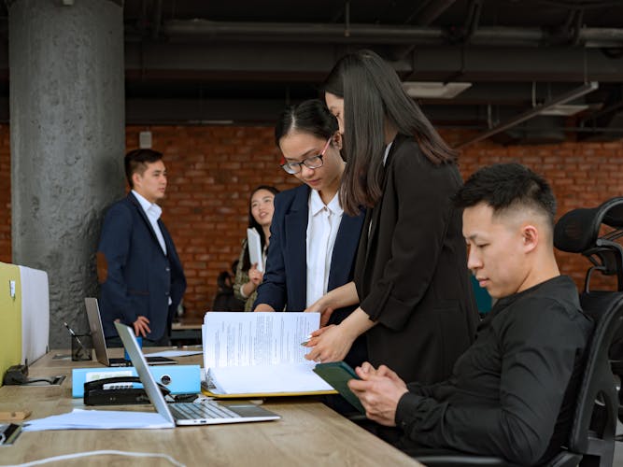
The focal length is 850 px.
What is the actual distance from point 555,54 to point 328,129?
5.85m

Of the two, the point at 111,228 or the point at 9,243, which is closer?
the point at 111,228

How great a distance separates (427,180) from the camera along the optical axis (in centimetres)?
206

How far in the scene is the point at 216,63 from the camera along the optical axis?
7568 mm

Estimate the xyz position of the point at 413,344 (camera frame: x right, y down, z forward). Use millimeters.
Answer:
(251, 273, 2081)

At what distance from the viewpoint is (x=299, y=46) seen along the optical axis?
767cm

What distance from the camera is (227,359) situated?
6.98 feet

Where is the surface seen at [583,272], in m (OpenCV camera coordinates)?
(3.59, 0.51, 11.13)

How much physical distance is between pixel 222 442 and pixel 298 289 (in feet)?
3.57

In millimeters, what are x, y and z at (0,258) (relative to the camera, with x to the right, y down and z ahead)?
(-3751, 299, 10235)

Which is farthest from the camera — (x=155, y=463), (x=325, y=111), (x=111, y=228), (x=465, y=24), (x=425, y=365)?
(x=465, y=24)

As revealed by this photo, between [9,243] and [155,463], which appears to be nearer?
[155,463]

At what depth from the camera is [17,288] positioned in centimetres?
275

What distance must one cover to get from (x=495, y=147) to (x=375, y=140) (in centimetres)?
935

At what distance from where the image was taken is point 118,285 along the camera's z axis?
4198 mm

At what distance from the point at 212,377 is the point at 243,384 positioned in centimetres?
10

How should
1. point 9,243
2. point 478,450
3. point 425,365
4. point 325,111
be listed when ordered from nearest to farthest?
point 478,450, point 425,365, point 325,111, point 9,243

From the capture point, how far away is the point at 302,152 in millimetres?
2526

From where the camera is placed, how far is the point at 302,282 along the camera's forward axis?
8.33ft

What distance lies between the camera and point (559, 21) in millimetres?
8248

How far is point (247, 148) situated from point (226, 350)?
865 cm

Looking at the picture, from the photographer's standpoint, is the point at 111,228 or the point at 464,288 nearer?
the point at 464,288

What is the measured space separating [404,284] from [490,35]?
5584 mm
